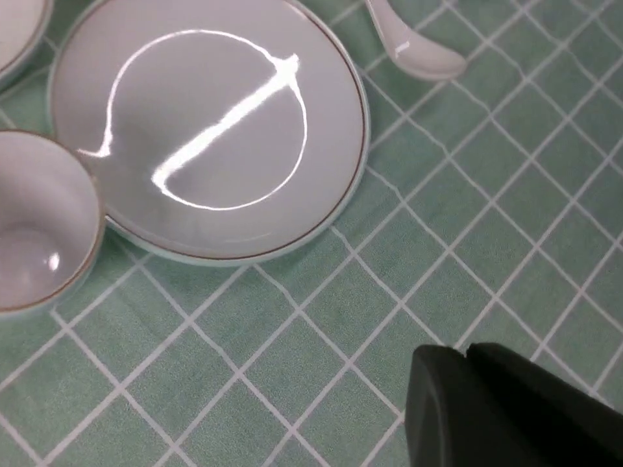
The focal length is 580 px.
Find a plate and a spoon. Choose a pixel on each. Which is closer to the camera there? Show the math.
Plate: pixel (207, 104), depth ≈ 34.6 cm
Spoon: pixel (424, 59), depth ≈ 38.9 cm
Comparison: 34.6 < 38.9
Answer: plate
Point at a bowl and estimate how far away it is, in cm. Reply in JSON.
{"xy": [6, 218], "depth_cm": 30.2}
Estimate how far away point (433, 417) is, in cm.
9.9
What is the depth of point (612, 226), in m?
0.39
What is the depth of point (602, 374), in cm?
35.8
